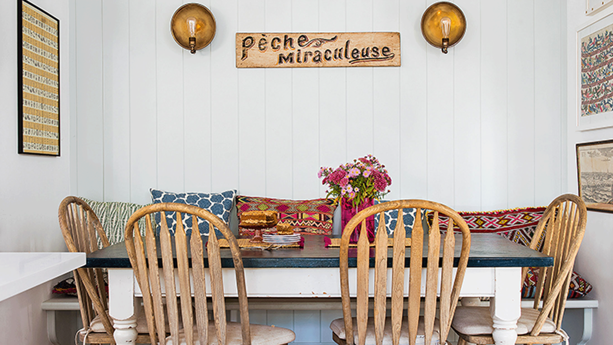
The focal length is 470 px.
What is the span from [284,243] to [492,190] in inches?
70.3

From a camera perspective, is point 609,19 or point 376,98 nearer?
point 609,19

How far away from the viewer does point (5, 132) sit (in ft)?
7.53

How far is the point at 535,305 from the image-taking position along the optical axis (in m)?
2.03

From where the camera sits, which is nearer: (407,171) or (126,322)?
(126,322)

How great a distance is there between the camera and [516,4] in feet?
10.2

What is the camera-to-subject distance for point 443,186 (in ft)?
10.2

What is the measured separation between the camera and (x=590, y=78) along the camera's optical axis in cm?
268

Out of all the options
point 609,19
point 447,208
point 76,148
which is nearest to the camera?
point 447,208

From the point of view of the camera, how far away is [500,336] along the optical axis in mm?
1668

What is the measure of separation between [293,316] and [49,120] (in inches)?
74.0

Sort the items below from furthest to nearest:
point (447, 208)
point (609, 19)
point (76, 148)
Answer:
point (76, 148), point (609, 19), point (447, 208)

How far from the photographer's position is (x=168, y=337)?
1628 mm

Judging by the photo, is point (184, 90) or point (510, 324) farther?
point (184, 90)

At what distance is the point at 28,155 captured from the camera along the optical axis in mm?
2475

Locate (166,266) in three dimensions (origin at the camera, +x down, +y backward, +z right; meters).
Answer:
(0.30, -1.52, -0.45)

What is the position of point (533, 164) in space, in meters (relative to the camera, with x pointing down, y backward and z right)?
(-0.05, -3.11, 1.50)

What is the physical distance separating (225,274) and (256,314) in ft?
4.89

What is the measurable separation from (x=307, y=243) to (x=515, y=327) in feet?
2.81

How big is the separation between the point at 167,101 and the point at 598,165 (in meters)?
2.61

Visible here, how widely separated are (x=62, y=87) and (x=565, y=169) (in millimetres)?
3223

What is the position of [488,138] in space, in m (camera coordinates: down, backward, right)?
(-0.23, -3.11, 1.20)

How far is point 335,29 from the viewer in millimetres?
3109
